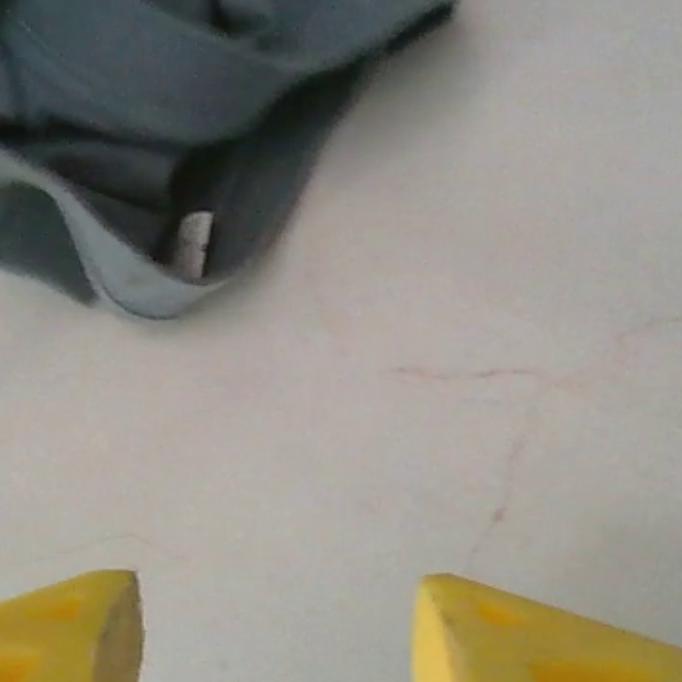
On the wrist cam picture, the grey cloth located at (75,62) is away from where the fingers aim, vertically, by 4.8 centimeters up.
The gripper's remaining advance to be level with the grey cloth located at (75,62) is 14.4 centimeters.
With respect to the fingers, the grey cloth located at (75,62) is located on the left.
